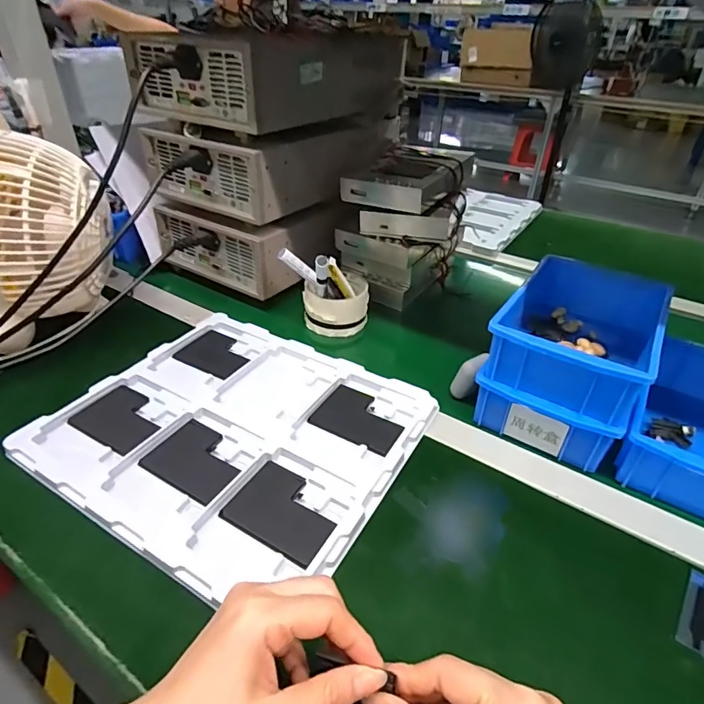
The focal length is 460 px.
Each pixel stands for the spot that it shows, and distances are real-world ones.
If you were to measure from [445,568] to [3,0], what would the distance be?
75.2 cm

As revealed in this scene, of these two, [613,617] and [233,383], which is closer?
[613,617]

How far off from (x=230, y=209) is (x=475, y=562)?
0.498 metres

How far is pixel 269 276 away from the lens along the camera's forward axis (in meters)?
0.636

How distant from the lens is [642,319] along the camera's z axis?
0.487 metres

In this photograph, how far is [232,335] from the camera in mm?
583

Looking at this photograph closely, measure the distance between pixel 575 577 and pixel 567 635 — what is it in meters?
0.044

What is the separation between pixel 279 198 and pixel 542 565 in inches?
19.52

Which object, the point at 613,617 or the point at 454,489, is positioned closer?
the point at 613,617

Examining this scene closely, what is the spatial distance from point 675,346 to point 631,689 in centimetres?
41.5

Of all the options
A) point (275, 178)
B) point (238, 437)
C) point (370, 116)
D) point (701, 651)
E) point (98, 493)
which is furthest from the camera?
point (370, 116)

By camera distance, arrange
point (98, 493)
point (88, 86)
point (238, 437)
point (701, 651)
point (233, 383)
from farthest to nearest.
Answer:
point (88, 86) > point (233, 383) > point (238, 437) > point (98, 493) > point (701, 651)

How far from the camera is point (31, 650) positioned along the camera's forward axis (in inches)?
37.03

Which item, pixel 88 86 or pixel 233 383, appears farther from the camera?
pixel 88 86

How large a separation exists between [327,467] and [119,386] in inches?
9.71

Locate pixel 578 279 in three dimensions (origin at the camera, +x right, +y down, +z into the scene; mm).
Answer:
(260, -83, 530)

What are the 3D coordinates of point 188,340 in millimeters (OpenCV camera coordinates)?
(-200, -14, 566)

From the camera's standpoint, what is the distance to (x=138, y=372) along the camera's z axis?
51.3 centimetres

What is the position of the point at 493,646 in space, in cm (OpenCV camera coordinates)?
(9.5, 19.7, 31.0)

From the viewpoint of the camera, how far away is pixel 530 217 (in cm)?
98.0

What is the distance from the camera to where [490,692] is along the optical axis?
21.0 centimetres

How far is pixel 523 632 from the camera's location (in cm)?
32.2

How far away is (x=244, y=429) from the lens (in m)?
0.450
